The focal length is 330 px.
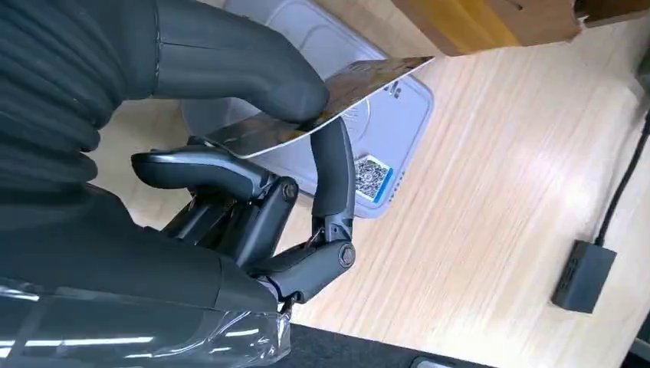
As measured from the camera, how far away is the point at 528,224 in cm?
29.8

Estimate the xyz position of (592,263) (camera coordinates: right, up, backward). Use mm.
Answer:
(263, -76, -323)

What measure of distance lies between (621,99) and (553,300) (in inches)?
8.05

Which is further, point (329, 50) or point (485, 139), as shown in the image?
point (485, 139)

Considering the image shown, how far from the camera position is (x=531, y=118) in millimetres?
270

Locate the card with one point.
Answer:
[349, 89]

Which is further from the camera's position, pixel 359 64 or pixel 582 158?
pixel 582 158

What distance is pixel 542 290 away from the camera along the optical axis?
0.33m

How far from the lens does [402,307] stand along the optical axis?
0.861 feet

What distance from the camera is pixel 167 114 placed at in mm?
180

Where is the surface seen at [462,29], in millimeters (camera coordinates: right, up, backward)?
(79, 91, -191)

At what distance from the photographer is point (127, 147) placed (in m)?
0.18

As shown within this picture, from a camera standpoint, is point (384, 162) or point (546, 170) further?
point (546, 170)

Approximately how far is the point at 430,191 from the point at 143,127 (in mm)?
194

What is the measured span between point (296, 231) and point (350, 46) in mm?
117

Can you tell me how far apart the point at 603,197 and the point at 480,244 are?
0.17 meters

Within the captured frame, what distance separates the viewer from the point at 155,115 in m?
0.18

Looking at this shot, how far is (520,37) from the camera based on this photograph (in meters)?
0.17
